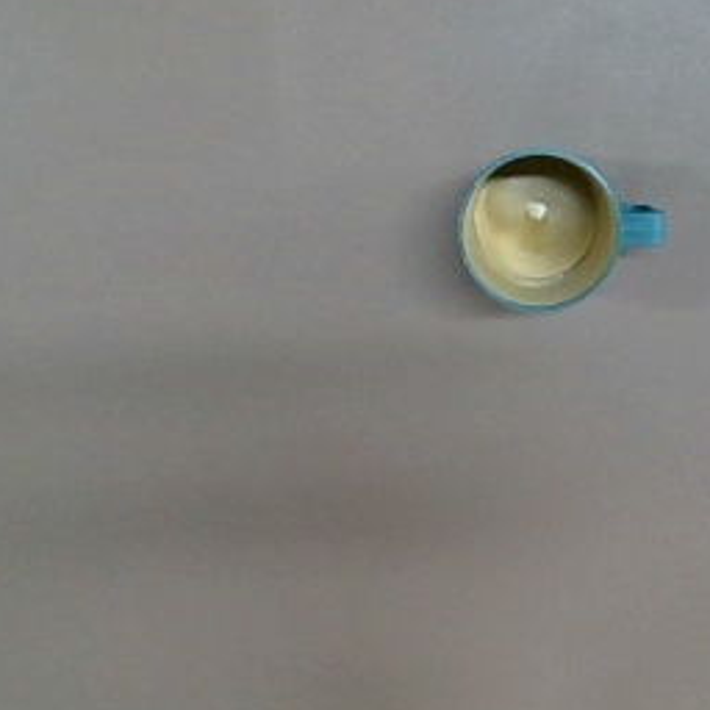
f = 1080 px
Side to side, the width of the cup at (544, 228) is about 9 centimetres.
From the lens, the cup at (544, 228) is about 63 centimetres away.
